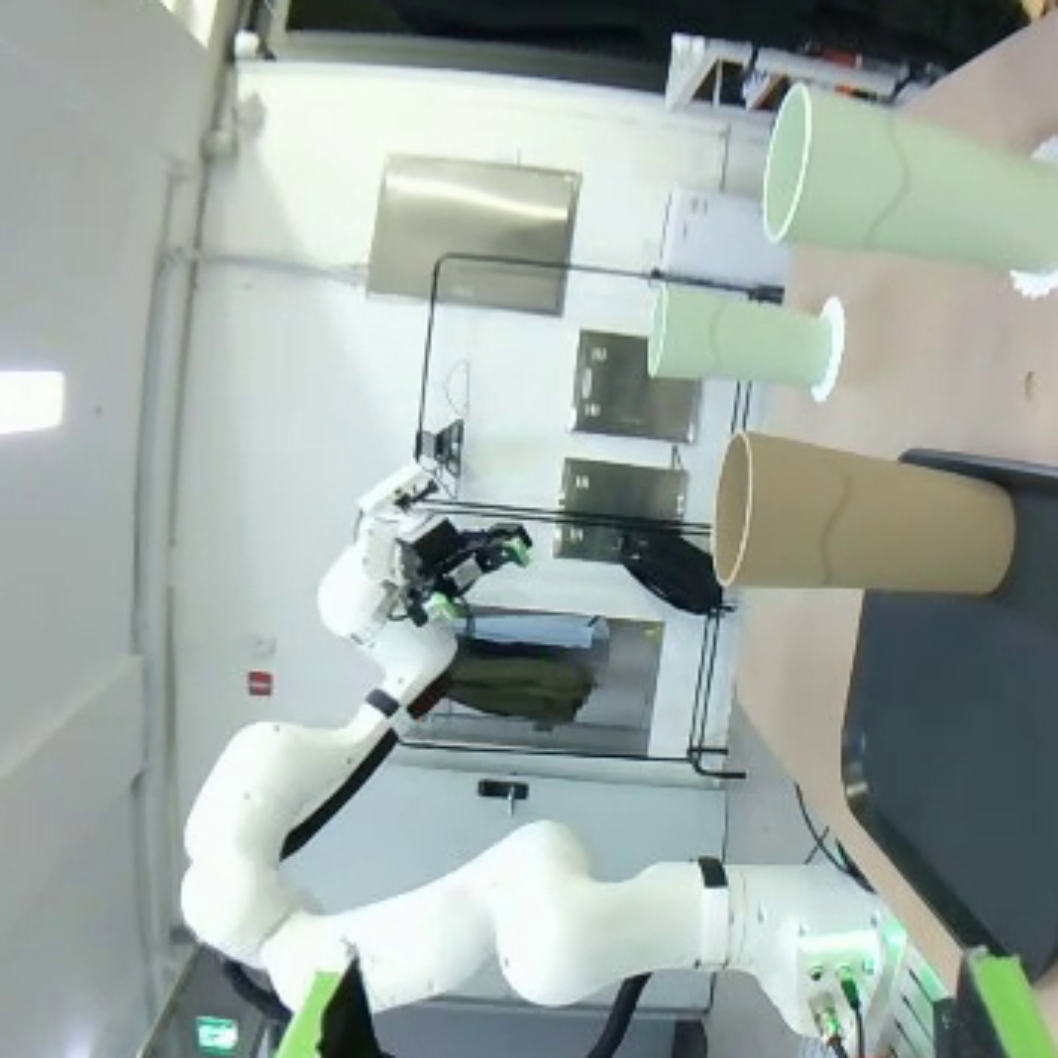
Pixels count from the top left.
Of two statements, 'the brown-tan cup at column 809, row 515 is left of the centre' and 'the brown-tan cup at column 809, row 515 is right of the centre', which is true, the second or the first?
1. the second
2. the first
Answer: 1. the second
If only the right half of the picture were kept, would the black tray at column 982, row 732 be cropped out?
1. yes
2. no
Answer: 2. no
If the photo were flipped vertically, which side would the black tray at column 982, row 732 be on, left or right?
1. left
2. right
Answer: 2. right
